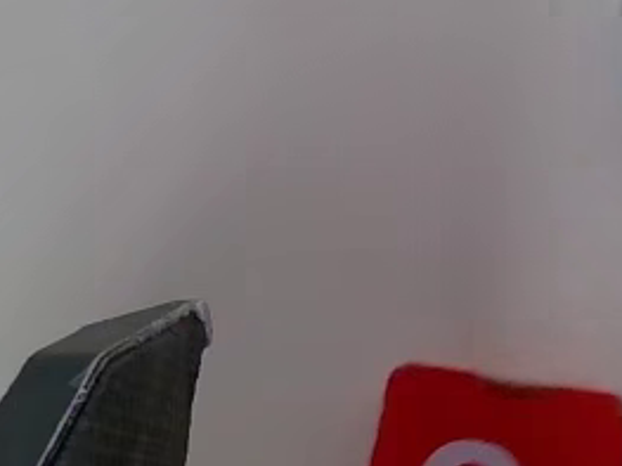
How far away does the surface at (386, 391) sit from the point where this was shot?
116 millimeters
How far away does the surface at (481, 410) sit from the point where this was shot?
112 millimeters
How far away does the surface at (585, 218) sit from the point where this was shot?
133 millimeters
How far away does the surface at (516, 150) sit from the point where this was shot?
141 millimeters
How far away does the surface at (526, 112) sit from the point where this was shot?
143 millimeters
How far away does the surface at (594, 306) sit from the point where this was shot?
125 millimeters
